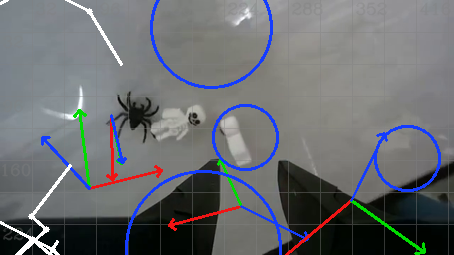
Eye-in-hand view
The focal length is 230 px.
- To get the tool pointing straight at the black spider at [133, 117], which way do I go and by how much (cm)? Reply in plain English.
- You'd go 7.0 cm left and 1.4 cm up.
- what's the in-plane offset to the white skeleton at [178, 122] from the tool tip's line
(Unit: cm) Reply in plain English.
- Translate 4.2 cm left and 1.0 cm up.
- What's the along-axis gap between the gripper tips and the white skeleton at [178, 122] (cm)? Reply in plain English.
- Roughly 4.1 cm ahead of the tips.
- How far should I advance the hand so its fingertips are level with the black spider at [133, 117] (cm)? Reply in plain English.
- Something like 4.1 cm.
